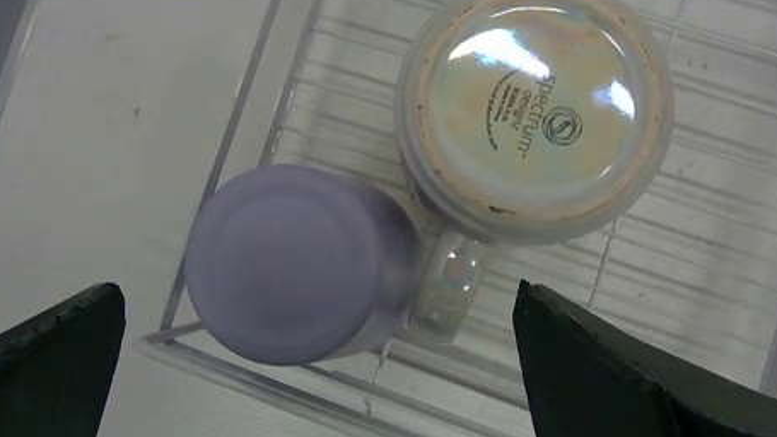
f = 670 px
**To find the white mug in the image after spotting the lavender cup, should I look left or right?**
right

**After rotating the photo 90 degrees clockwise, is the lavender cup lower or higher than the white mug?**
higher

